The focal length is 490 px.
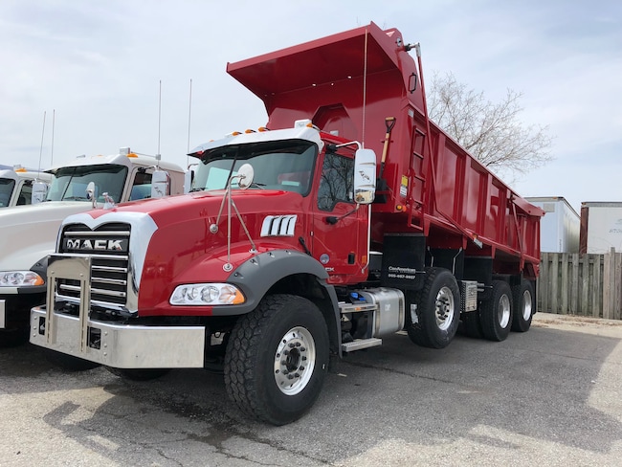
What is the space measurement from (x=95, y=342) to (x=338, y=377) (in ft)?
9.69

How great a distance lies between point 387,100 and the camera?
5988mm

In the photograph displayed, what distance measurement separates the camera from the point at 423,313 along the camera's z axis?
247 inches

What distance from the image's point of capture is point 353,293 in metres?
5.70

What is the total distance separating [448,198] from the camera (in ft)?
23.3

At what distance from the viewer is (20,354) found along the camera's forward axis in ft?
21.0

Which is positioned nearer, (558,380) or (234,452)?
(234,452)

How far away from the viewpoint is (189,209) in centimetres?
405

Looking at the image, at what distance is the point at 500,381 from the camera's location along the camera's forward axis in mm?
5871

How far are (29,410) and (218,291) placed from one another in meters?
2.26

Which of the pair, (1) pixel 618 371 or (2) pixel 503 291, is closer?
(1) pixel 618 371

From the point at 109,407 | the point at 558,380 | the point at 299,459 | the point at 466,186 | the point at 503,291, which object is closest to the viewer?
the point at 299,459

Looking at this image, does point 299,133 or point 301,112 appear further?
point 301,112

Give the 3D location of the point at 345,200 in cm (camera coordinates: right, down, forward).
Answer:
(38, -35, 532)

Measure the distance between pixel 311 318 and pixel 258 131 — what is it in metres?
2.08

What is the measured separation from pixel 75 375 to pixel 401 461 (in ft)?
12.8

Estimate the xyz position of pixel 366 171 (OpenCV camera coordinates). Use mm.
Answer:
(530, -584, 4684)

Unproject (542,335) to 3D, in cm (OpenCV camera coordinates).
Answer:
(455, 201, 974)

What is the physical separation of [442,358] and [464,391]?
182 centimetres

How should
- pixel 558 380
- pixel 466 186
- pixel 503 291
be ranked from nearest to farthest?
pixel 558 380
pixel 466 186
pixel 503 291

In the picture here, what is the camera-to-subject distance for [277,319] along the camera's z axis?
403cm

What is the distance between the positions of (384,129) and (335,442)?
3.63 m

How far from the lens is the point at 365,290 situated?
5895 mm
